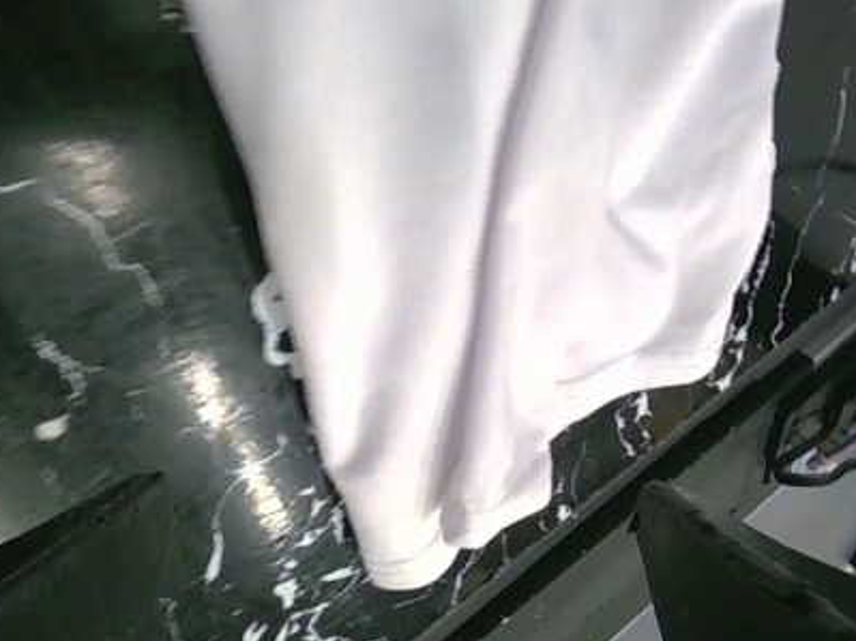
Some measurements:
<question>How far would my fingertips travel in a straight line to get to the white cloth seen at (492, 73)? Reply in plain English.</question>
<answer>I'd put it at 9.3 cm.</answer>
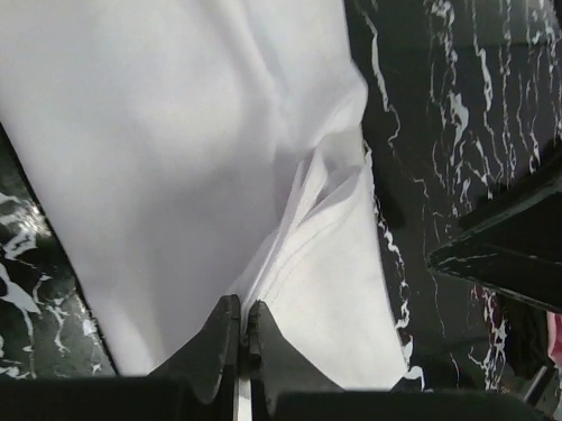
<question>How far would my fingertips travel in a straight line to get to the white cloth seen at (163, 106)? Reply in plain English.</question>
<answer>I'd put it at 10.5 cm.</answer>
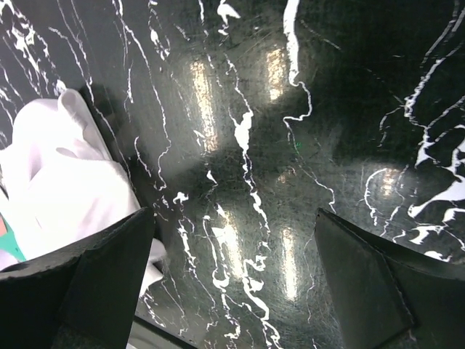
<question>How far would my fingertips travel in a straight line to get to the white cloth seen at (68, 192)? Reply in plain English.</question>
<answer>I'd put it at 24.0 cm.</answer>
